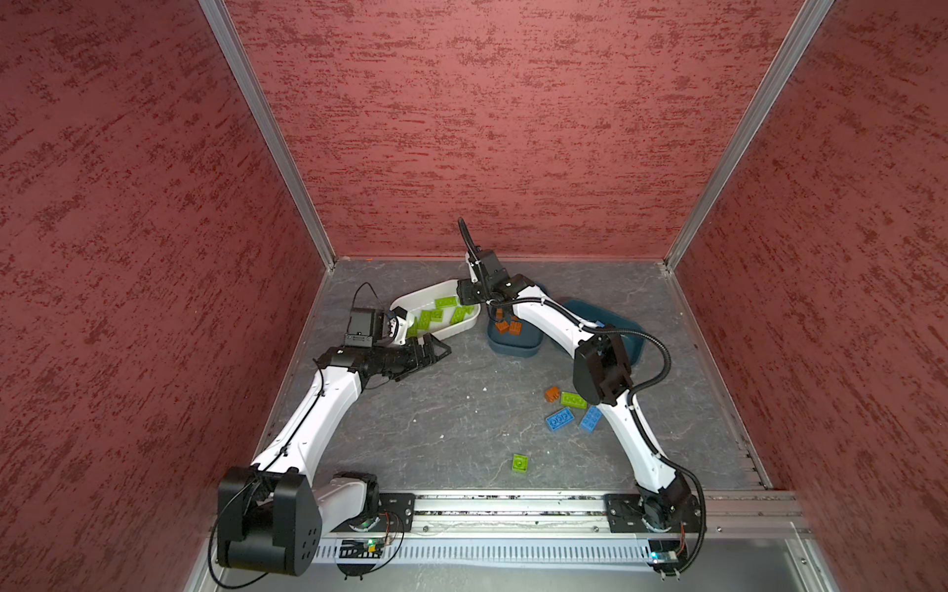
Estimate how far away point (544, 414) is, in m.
0.897
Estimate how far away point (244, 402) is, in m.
0.831
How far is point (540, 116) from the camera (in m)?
0.899
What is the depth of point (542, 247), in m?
1.248
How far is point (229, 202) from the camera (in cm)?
78.8
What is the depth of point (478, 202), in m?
1.096
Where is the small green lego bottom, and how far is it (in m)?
(520, 462), 0.834 m
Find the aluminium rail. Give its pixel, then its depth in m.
(729, 514), 0.769 m
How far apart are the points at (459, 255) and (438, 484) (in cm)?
75.0
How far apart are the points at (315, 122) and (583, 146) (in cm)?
70.3
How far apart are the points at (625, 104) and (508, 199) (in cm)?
38.8
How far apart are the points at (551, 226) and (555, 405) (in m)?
0.568
